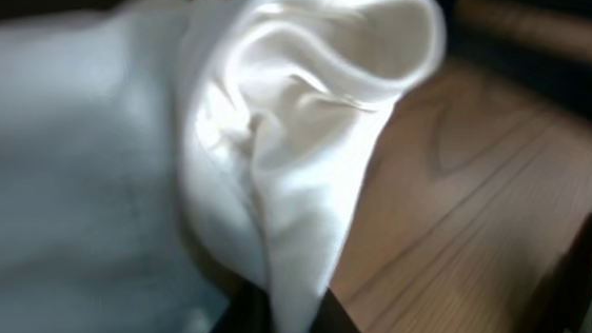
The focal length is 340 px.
Prompt: For pixel 530,256 and pixel 135,231, which is farther from the camera?
Response: Pixel 530,256.

Prompt: What's the length of the vector from pixel 469,210 to pixel 135,231? Report lengths in meters.
Response: 0.235 meters.

Prompt: How far does the camera sit from pixel 479,300? Report lengths in meters.
Response: 0.258 meters.

